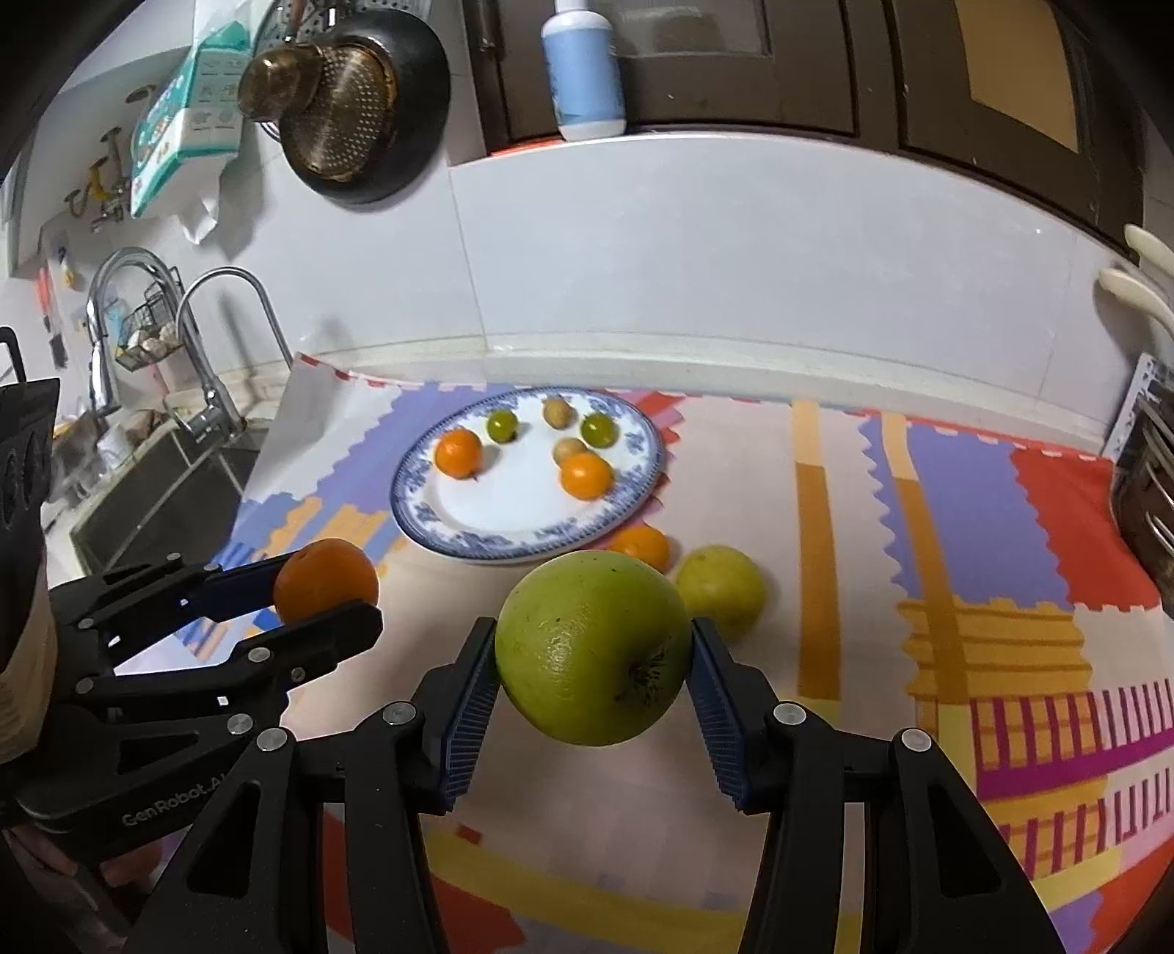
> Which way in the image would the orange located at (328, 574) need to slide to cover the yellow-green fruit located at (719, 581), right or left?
Right
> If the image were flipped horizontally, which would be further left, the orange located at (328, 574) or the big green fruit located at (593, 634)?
The big green fruit
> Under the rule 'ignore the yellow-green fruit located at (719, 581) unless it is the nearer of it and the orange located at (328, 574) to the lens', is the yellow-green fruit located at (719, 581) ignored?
Yes
